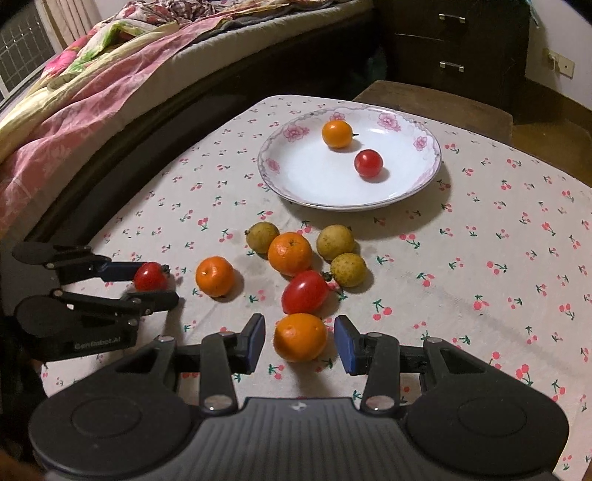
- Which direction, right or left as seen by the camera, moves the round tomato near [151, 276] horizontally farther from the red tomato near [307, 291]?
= left
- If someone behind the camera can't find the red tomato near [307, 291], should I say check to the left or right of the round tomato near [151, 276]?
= right
